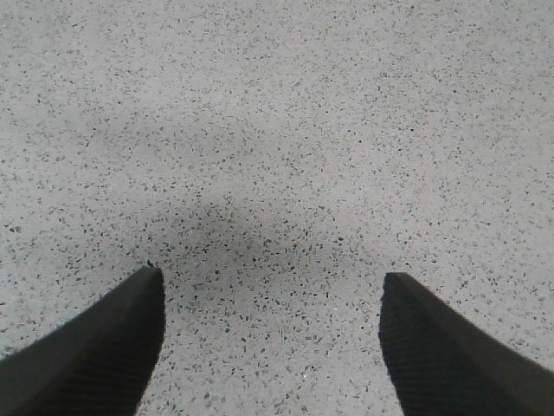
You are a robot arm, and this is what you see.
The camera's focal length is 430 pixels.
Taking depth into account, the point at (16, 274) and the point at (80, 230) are 0.042 m apart.
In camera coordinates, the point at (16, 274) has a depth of 0.249 m.
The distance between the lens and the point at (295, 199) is 0.282 m.
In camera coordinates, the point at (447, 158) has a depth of 0.304 m.
